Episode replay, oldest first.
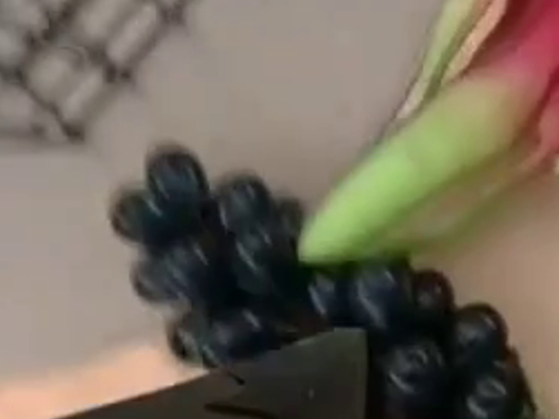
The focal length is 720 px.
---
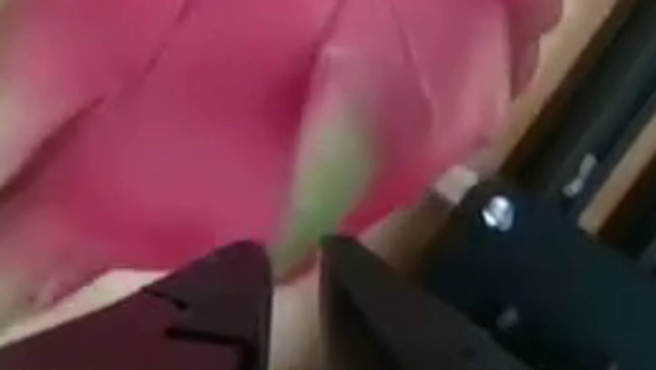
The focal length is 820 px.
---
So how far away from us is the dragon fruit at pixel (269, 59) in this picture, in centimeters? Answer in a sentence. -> From the viewpoint of this photo, the dragon fruit at pixel (269, 59) is 12.4 cm away.
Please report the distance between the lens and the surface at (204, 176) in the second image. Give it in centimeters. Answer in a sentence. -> Along the camera's viewing axis, the surface at (204, 176) in the second image is 13.1 cm out.
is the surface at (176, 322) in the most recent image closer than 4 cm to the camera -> no
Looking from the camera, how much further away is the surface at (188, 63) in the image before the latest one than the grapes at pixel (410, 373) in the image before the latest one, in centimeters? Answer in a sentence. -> Along the optical axis, the surface at (188, 63) in the image before the latest one is offset behind the grapes at pixel (410, 373) in the image before the latest one by 8.1 cm.
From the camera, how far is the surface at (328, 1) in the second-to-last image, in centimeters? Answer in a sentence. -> The distance from the camera to the surface at (328, 1) in the second-to-last image is 23.7 cm.
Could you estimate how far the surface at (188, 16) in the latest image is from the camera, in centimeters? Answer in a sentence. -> Judging by eye, the surface at (188, 16) in the latest image is 12.2 cm from the camera.
